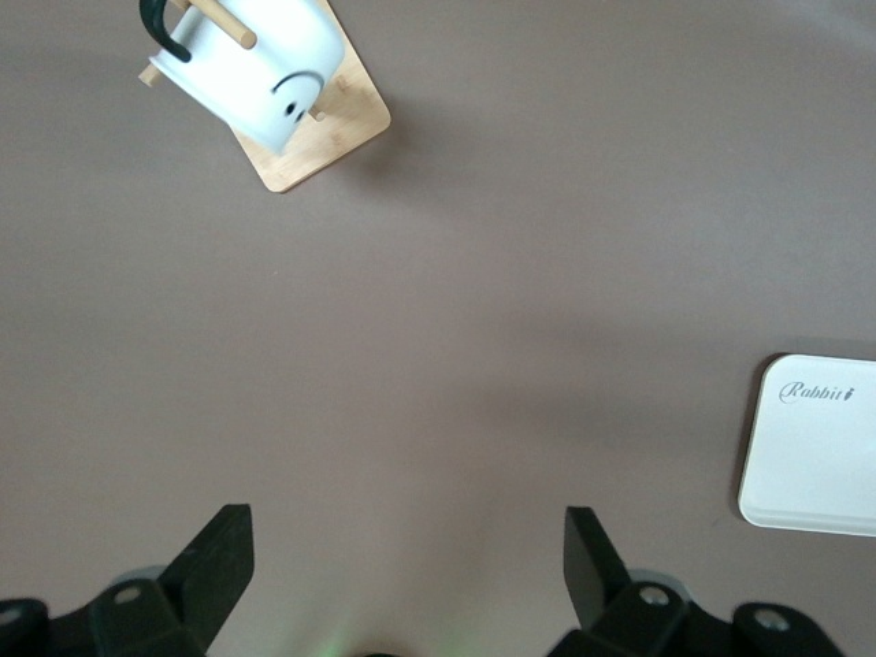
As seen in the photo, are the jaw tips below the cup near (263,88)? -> yes
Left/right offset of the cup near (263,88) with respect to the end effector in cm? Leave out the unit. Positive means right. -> -9.9
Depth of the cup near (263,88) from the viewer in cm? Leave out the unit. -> 32.0
